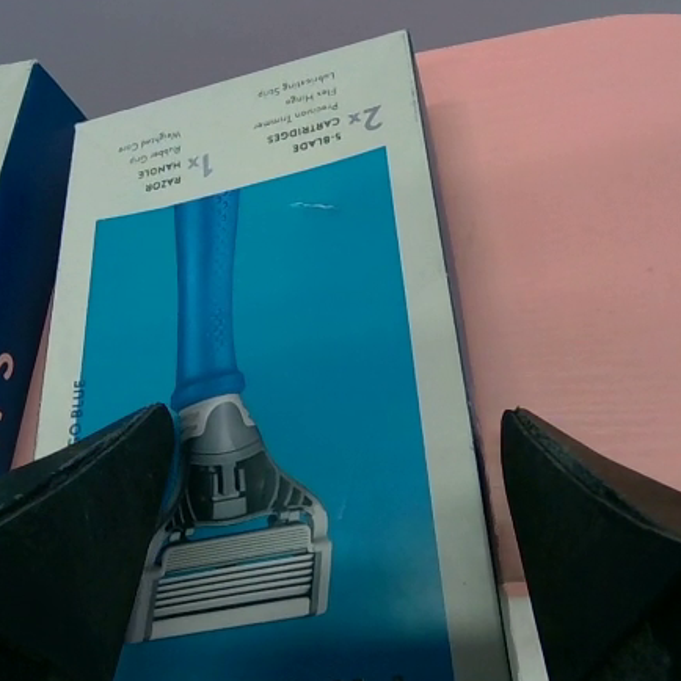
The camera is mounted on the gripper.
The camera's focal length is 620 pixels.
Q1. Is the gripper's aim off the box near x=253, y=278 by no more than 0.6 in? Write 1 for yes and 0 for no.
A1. 0

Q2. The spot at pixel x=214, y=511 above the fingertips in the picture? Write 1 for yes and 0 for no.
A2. 0.

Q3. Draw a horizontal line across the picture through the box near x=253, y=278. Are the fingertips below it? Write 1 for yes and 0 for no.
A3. 1.

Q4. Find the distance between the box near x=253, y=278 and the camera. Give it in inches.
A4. Its depth is about 6.3 in.

